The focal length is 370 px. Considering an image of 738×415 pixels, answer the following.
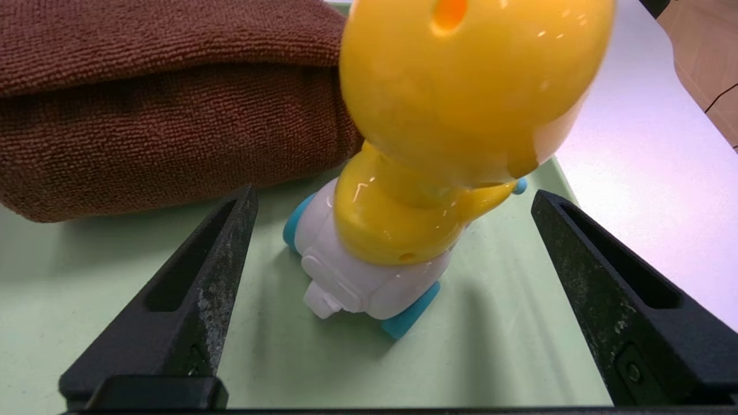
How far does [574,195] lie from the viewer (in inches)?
7.27

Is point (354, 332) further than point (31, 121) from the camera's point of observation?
Yes

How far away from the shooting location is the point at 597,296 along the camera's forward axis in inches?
3.44

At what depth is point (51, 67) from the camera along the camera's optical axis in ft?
0.30

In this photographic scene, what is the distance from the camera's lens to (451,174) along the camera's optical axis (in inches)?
2.55

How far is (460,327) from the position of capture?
0.14 m

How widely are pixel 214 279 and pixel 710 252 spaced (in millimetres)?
224

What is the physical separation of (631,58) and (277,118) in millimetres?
264

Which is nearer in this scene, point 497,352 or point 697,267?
point 497,352

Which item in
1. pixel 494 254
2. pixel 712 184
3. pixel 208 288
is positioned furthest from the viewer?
pixel 712 184

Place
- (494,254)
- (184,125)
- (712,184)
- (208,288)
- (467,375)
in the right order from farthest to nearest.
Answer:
(712,184), (494,254), (467,375), (184,125), (208,288)

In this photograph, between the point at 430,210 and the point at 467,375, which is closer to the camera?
the point at 430,210

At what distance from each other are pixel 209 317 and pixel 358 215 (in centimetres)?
4.4

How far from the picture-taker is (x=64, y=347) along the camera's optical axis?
0.12m

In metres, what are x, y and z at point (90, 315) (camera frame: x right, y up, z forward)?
(-0.096, -0.036, 0.127)

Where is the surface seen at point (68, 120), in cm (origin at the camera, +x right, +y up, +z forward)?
(-8.0, 2.4, 9.7)

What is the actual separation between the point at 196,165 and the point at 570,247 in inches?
4.48

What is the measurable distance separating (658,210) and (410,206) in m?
0.17

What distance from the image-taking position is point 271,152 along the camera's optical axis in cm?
12.7

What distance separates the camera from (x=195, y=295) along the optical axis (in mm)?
76

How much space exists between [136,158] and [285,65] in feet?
0.17

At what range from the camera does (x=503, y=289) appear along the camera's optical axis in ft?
0.50

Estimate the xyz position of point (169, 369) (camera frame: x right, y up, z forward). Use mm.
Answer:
(-35, -28, 64)
